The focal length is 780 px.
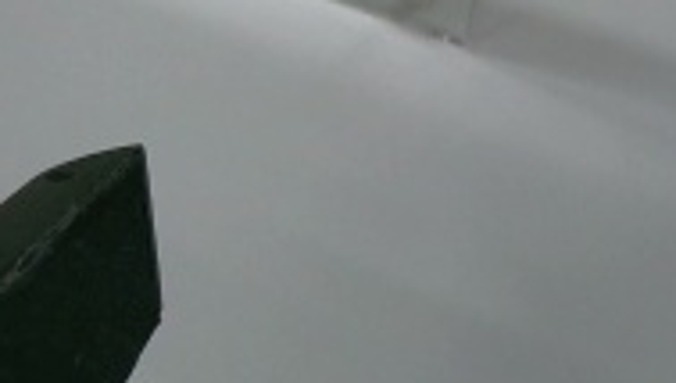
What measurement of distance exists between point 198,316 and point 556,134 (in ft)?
0.312

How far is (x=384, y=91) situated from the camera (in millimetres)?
202

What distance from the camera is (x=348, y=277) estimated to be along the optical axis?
0.566 ft

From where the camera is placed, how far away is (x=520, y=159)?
187mm

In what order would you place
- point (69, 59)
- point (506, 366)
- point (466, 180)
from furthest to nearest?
1. point (69, 59)
2. point (466, 180)
3. point (506, 366)

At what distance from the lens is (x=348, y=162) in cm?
19.0

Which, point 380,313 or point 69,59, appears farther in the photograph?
point 69,59

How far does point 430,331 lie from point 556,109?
0.070 m

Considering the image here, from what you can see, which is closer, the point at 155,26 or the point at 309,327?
the point at 309,327

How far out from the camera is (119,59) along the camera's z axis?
0.701 ft

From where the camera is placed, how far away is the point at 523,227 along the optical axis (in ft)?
0.579

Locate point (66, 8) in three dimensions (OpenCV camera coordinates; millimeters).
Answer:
(-76, -52, 226)

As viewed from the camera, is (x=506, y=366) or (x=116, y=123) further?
(x=116, y=123)

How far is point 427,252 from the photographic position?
0.175 meters

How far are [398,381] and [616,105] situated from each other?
93mm

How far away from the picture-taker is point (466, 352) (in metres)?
0.161

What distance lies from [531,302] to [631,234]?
0.099 feet

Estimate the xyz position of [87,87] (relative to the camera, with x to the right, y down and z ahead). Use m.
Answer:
(-0.064, -0.027, 0.208)

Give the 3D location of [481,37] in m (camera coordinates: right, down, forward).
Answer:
(0.040, -0.043, 0.212)

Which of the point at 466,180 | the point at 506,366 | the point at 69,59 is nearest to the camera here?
the point at 506,366

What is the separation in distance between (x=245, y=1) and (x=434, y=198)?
0.281 feet

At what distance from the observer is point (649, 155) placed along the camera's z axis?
7.31 inches

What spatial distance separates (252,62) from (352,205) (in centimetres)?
5.3
